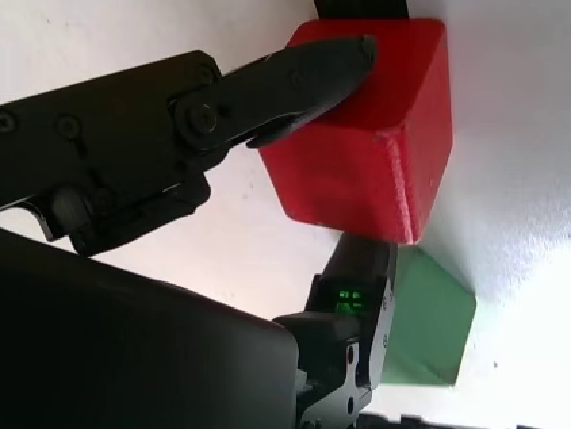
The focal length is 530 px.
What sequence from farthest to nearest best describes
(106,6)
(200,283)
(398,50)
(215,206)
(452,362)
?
(200,283), (215,206), (452,362), (106,6), (398,50)

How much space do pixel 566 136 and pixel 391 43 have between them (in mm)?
66

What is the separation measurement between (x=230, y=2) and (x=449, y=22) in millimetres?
73

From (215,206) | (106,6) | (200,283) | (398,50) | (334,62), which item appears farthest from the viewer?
(200,283)

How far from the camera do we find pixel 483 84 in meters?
0.166

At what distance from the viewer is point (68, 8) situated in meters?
0.216

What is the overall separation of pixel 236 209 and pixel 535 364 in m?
0.180

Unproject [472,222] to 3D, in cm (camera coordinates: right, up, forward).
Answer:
(7.6, -0.3, 22.1)

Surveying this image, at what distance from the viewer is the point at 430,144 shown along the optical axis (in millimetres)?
155

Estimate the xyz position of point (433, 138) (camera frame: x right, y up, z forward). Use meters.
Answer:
(0.043, 0.022, 0.156)

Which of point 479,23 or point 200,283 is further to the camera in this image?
point 200,283

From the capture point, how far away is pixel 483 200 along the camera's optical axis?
209 millimetres

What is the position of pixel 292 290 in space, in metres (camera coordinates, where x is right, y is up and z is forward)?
(0.004, -0.048, 0.338)

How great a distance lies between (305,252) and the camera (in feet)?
0.968

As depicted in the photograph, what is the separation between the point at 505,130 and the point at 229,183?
0.447 feet

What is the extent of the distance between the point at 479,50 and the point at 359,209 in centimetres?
5.8

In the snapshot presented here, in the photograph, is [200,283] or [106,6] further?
[200,283]

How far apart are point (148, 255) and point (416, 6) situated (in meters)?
0.285

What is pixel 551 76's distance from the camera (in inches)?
6.13

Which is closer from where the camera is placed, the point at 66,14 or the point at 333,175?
the point at 333,175

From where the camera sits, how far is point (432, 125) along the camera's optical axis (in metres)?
0.152

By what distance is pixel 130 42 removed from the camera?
217 mm

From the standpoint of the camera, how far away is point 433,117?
0.152 m
